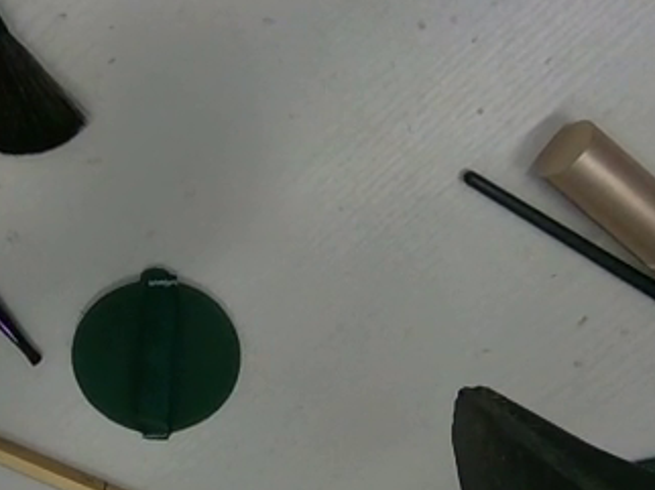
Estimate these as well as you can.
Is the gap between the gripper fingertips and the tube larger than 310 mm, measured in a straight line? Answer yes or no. No.
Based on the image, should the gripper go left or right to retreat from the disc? right
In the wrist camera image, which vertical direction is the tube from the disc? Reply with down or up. up
